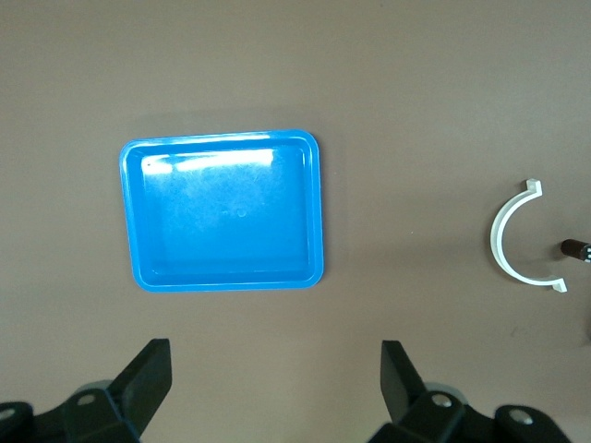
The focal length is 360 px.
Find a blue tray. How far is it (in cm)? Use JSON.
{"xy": [224, 211], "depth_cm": 62.6}
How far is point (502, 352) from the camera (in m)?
0.642
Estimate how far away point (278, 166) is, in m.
0.609
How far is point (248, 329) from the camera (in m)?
0.657
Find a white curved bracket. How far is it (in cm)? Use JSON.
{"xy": [534, 185], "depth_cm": 57.5}
